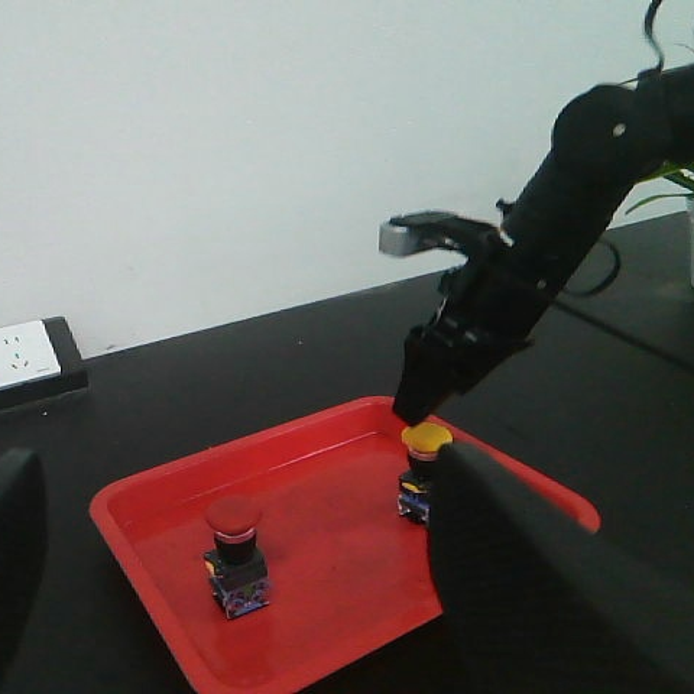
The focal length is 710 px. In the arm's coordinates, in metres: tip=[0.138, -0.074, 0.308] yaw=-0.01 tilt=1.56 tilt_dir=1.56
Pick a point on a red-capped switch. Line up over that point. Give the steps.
Red-capped switch: pixel (236, 553)
Spot straight below the gripper: below the image
Gap right in the image: about -0.012 m
Gap up in the image: about 0.284 m
Image right, in the arm's axes = (cos(yaw), sin(yaw)) = (cos(-0.01), sin(-0.01)) = (1.000, -0.010)
Image up, in the arm's axes = (-sin(yaw), cos(yaw)) = (0.010, 1.000)
Move = gap right * image right + gap up * image up = -0.012 * (1.000, -0.010) + 0.284 * (0.010, 1.000) = (-0.009, 0.284) m
Goal = tip + move = (0.138, -0.074) + (-0.009, 0.284) = (0.129, 0.210) m
Distance to move = sqrt((-0.009)^2 + 0.284^2) = 0.284 m
Already lined up (within 0.02 m)? 0.284 >= 0.02, so no
